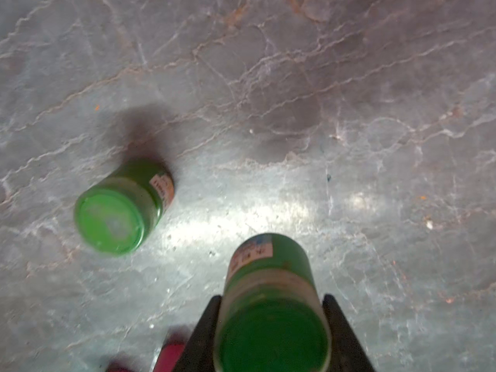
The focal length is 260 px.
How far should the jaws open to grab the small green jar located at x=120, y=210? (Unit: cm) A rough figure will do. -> Looks like 3 cm.
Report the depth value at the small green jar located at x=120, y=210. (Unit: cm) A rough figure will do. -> I'd estimate 12 cm.
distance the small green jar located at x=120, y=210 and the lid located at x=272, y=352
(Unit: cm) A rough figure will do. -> Roughly 9 cm.
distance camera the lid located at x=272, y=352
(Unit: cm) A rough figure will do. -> The camera is 7 cm from the lid located at x=272, y=352.
